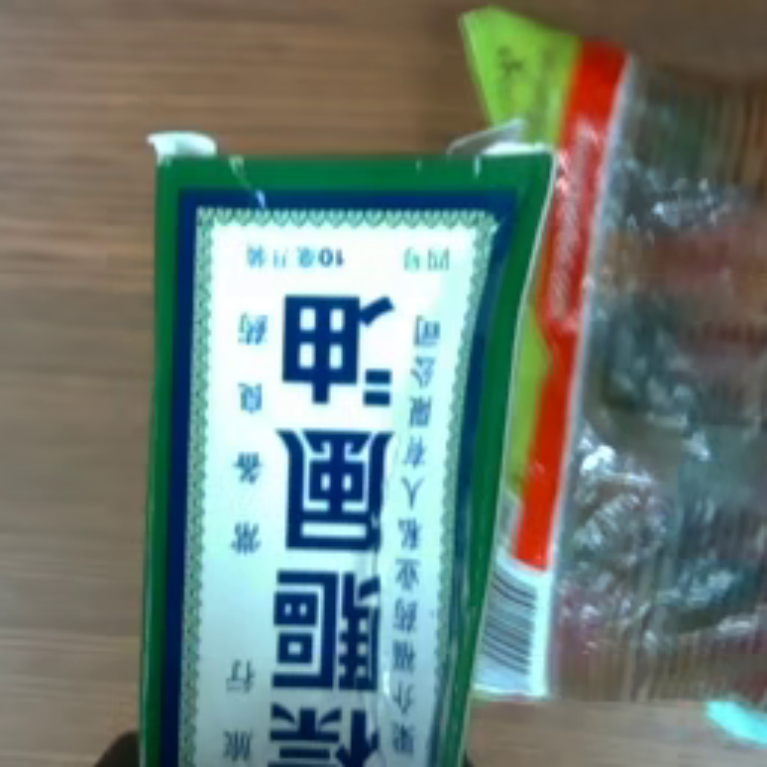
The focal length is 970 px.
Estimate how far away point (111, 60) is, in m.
0.187
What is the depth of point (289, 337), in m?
0.075
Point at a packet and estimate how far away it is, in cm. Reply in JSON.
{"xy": [340, 263], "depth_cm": 7.5}
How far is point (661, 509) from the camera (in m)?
0.167
